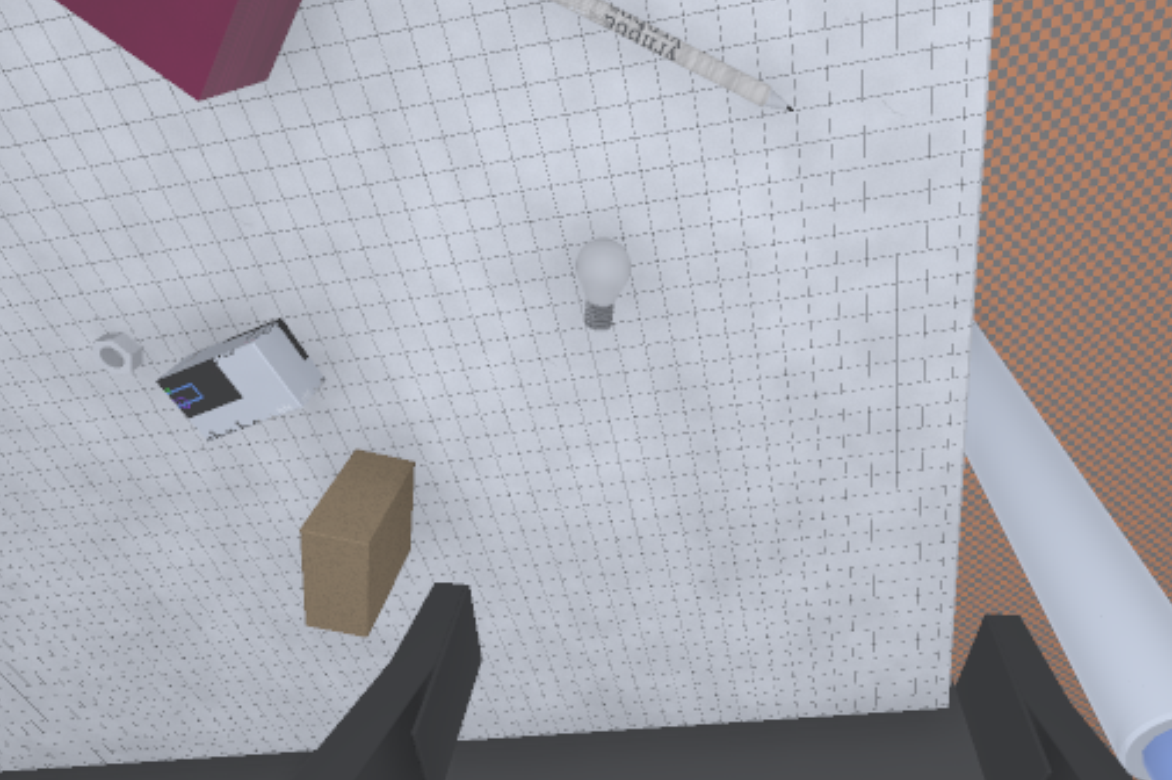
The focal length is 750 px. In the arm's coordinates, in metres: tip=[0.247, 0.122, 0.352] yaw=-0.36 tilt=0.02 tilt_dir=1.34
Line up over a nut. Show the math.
Nut: pixel (110, 356)
Spot straight below the gripper: (715, 228)
Gap right in the picture ≈ -0.322 m
Gap up in the picture ≈ -0.084 m
Picture right, in the arm's axes = (cos(yaw), sin(yaw)) = (cos(-0.36), sin(-0.36)) = (0.936, -0.352)
Picture up, in the arm's axes = (-sin(yaw), cos(yaw)) = (0.352, 0.936)
Move = gap right × picture right + gap up × picture up = -0.322 × (0.936, -0.352) + (-0.084) × (0.352, 0.936) = (-0.331, 0.035) m
New position = tip + move = (0.247, 0.122) + (-0.331, 0.035) = (-0.084, 0.157) m
Distance to move = √((-0.331)² + 0.035²) = 0.333 m
Lined up before moving (within 0.02 m)? 0.333 ≥ 0.02, so no
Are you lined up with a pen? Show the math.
Pen: pixel (646, 35)
Spot straight below the gripper: (715, 228)
Gap right in the picture ≈ -0.034 m
Gap up in the picture ≈ 0.079 m
Picture right, in the arm's axes = (cos(yaw), sin(yaw)) = (cos(-0.36), sin(-0.36)) = (0.936, -0.352)
Picture up, in the arm's axes = (-sin(yaw), cos(yaw)) = (0.352, 0.936)
Move = gap right × picture right + gap up × picture up = -0.034 × (0.936, -0.352) + 0.079 × (0.352, 0.936) = (-0.004, 0.086) m
New position = tip + move = (0.247, 0.122) + (-0.004, 0.086) = (0.243, 0.208) m
Distance to move = √((-0.004)² + 0.086²) = 0.086 m
Lined up (within 0.02 m)? 0.086 ≥ 0.02, so no
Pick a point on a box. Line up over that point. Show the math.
Box: pixel (356, 542)
Spot straight below the gripper: (715, 228)
Gap right in the picture ≈ -0.173 m
Gap up in the picture ≈ -0.144 m
Picture right, in the arm's axes = (cos(yaw), sin(yaw)) = (cos(-0.36), sin(-0.36)) = (0.936, -0.352)
Picture up, in the arm's axes = (-sin(yaw), cos(yaw)) = (0.352, 0.936)
Move = gap right × picture right + gap up × picture up = -0.173 × (0.936, -0.352) + (-0.144) × (0.352, 0.936) = (-0.213, -0.074) m
New position = tip + move = (0.247, 0.122) + (-0.213, -0.074) = (0.034, 0.048) m
Distance to move = √((-0.213)² + (-0.074)²) = 0.225 m
Lined up before moving (within 0.02 m)? 0.225 ≥ 0.02, so no
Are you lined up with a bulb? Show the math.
Bulb: pixel (602, 279)
Spot straight below the gripper: (715, 228)
Gap right in the picture ≈ -0.051 m
Gap up in the picture ≈ -0.018 m
Picture right, in the arm's axes = (cos(yaw), sin(yaw)) = (cos(-0.36), sin(-0.36)) = (0.936, -0.352)
Picture up, in the arm's axes = (-sin(yaw), cos(yaw)) = (0.352, 0.936)
Move = gap right × picture right + gap up × picture up = -0.051 × (0.936, -0.352) + (-0.018) × (0.352, 0.936) = (-0.054, 0.001) m
New position = tip + move = (0.247, 0.122) + (-0.054, 0.001) = (0.193, 0.123) m
Distance to move = √((-0.054)² + 0.001²) = 0.054 m
Lined up (within 0.02 m)? 0.054 ≥ 0.02, so no
